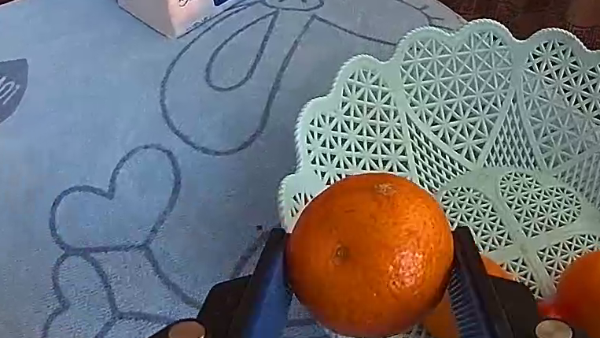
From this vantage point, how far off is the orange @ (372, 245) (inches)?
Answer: Roughly 4.0 in.
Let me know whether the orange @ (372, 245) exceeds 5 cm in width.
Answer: No.
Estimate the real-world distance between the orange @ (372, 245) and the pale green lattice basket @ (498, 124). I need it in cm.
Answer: Roughly 17.8 cm.
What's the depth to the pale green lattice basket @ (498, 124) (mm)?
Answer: Roughly 263 mm.
